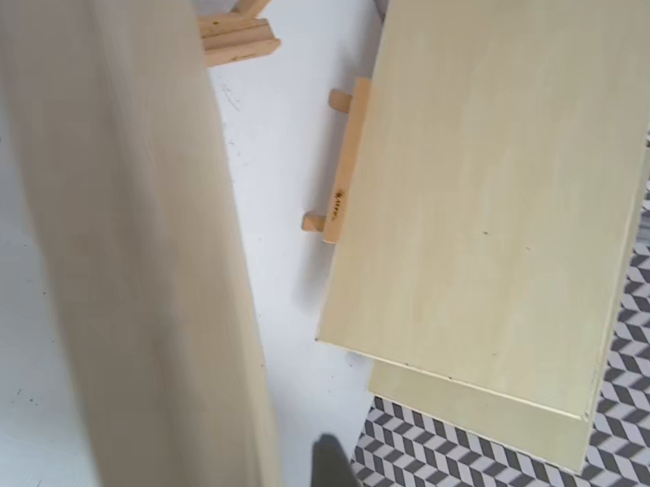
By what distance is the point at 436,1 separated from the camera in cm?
63.6

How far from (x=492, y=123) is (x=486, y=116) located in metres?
0.010

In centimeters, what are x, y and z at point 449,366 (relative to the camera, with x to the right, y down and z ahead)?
(13.1, 12.7, 58.4)

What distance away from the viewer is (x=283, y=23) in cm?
59.7

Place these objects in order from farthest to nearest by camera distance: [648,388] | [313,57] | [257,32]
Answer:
[648,388] > [313,57] > [257,32]

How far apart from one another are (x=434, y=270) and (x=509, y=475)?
53.2 centimetres

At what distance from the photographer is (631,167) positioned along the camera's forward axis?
58.2 cm

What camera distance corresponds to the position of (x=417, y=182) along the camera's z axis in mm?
611

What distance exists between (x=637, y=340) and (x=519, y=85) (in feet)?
1.785

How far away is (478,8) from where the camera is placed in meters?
0.629

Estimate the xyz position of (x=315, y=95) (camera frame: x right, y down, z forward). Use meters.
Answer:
(-0.016, -0.202, 0.686)

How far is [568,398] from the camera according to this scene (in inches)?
22.32

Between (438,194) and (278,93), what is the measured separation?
22.9cm

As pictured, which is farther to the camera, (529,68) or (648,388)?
(648,388)

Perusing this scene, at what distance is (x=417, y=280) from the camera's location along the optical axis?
598 millimetres

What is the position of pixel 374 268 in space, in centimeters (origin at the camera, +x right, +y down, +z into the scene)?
(5.4, 2.7, 60.5)

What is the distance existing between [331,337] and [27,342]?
0.359 metres

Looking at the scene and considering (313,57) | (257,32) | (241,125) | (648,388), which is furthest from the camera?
(648,388)

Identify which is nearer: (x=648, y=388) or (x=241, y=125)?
(x=241, y=125)

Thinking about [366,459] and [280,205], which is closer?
[280,205]

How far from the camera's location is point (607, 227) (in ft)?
1.895

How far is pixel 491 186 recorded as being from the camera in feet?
1.972

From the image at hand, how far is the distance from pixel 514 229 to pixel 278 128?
29.6cm
